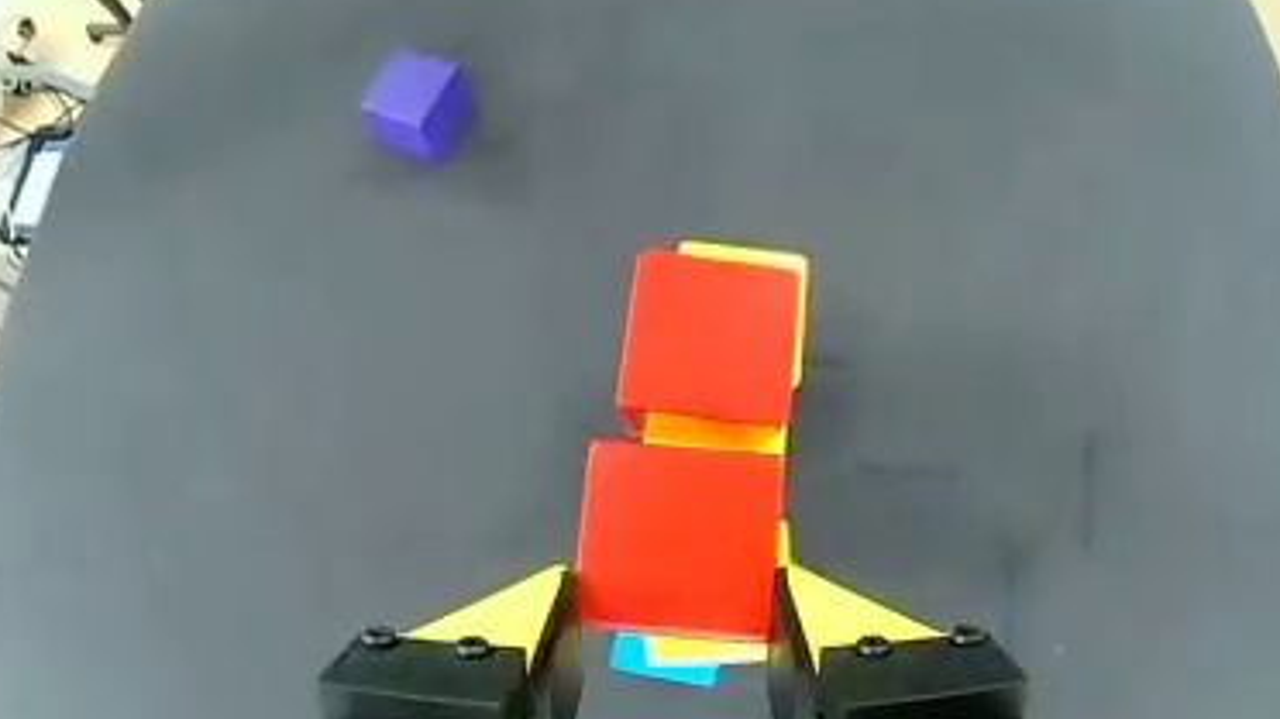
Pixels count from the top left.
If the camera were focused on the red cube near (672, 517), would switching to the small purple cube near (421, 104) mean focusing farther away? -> yes
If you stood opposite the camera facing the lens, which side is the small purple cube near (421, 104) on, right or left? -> right
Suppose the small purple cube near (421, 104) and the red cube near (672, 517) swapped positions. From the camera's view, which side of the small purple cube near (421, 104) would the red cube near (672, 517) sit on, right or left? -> left
